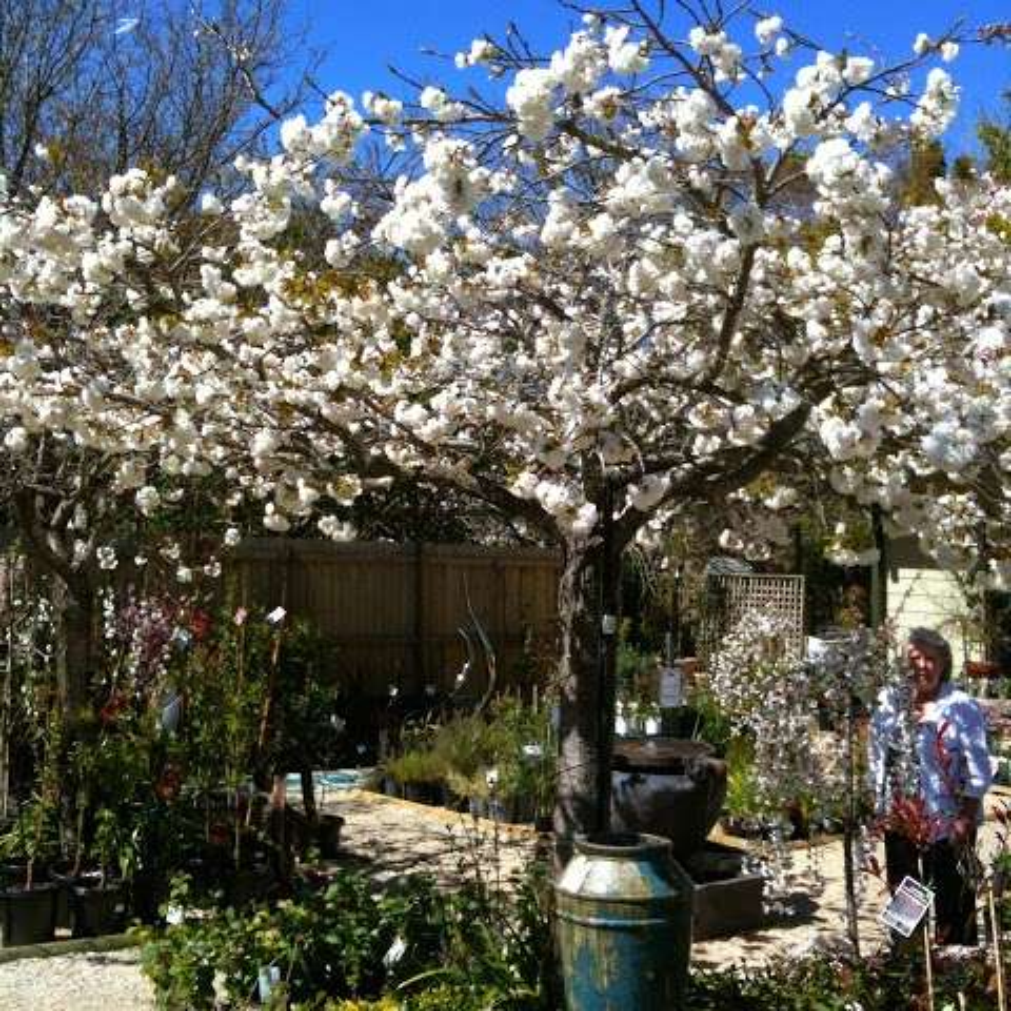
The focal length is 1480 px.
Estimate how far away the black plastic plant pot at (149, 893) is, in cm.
670.3
